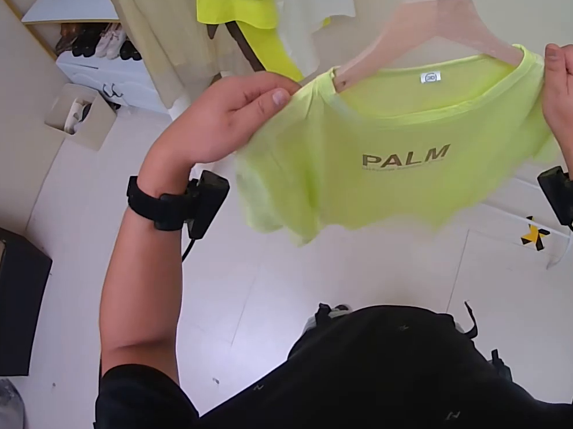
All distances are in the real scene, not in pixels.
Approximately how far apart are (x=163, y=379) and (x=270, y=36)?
70.9 centimetres

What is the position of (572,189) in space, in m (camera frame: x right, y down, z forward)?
(0.297, -0.023, 0.285)

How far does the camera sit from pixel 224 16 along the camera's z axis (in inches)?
24.54

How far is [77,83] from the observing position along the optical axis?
5.484 feet

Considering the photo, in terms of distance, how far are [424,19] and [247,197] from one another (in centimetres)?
29.1

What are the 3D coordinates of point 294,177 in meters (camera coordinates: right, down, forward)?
(0.009, -0.043, 0.409)

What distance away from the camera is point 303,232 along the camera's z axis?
1.588 ft

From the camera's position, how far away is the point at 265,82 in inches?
12.26

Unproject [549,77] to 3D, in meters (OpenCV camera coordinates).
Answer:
(0.241, -0.130, 0.249)

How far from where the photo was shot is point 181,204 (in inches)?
12.62

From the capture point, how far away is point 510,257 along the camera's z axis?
128.6cm

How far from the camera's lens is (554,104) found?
261 millimetres

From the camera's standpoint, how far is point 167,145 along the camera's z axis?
29.8cm

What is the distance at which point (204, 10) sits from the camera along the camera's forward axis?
0.596m

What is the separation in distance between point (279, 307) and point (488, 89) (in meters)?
1.260

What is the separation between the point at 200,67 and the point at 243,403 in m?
1.046

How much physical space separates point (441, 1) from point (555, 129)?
18.8cm
